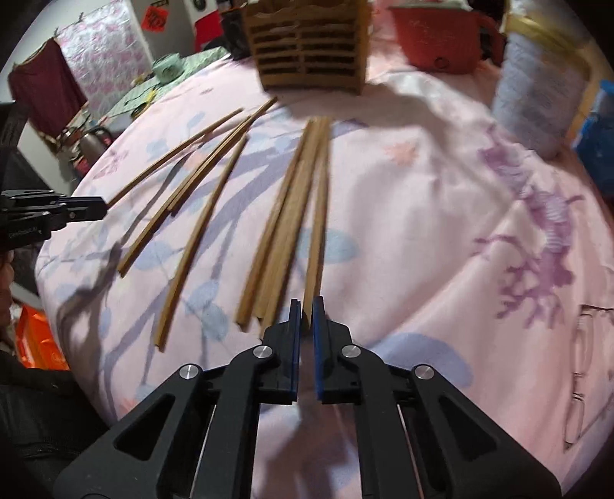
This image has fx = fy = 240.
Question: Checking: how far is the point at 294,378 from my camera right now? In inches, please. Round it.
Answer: 3in

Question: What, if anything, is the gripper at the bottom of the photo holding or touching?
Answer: Its tips appear to be at the near end of a thin wooden stick.

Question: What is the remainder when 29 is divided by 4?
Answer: The remainder is 1

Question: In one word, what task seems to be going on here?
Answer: Sorting

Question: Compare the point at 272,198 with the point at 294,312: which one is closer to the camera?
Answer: the point at 294,312

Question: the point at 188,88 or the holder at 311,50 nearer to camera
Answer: the holder at 311,50

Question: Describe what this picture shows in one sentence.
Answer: A black gripper reaches over a table with a pink floral cloth, where several thin wooden sticks lie in front of a slatted basket, with a red container and a tin nearby.

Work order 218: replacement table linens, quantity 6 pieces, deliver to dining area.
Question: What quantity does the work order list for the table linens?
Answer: 6 pieces

